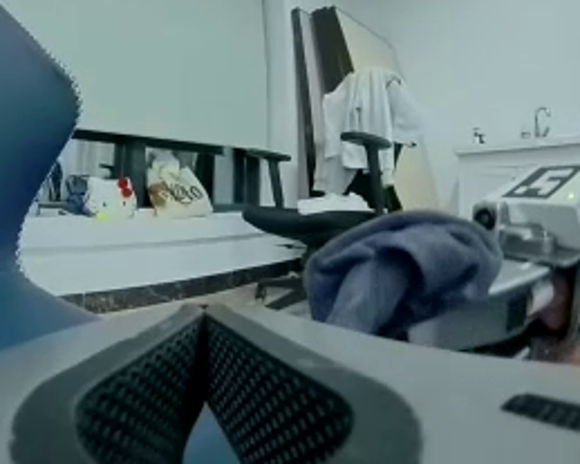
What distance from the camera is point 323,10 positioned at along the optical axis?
2103mm

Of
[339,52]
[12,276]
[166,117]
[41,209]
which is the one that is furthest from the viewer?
[339,52]

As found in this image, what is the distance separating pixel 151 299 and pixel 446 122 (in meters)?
2.543

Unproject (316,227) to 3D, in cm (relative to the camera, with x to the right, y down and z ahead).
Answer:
(9.6, -1.5, 123.8)

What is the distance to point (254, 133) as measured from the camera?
2.203m

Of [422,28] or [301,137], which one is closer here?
[301,137]

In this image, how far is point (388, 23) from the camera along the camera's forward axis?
2.736 m

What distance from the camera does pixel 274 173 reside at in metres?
1.754

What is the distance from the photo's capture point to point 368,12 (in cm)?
280.9

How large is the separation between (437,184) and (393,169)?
4.865 ft

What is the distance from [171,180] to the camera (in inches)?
68.29

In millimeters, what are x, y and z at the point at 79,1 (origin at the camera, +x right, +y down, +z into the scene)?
(-1004, -1109, 1172)

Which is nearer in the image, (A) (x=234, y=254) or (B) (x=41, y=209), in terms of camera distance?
(B) (x=41, y=209)

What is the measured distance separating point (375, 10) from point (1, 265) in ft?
11.285

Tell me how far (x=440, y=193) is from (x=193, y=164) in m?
2.004

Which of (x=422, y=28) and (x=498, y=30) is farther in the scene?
(x=422, y=28)

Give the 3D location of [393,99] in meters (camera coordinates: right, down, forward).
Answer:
(0.525, -0.619, 1.585)

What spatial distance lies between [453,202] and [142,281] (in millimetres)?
2413

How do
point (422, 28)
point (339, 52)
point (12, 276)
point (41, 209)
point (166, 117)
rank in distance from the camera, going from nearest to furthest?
point (12, 276)
point (41, 209)
point (166, 117)
point (339, 52)
point (422, 28)

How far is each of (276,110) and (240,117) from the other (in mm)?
298

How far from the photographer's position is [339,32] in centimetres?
206.2

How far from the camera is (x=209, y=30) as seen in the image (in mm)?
1821

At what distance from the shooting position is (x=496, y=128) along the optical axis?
2.460 meters
